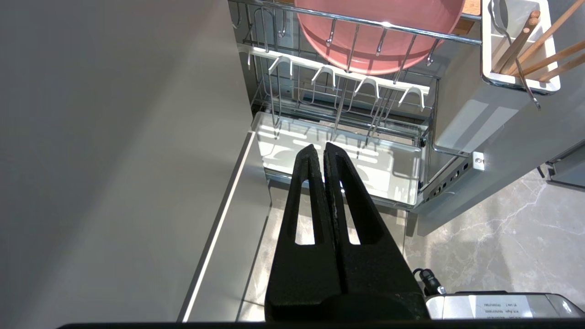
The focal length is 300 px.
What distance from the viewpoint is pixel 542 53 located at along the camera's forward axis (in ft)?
1.064

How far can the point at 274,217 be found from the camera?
0.973m

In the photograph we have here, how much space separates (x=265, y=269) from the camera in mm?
900

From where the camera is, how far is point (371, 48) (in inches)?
16.58

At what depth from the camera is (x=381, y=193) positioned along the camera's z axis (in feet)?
2.185
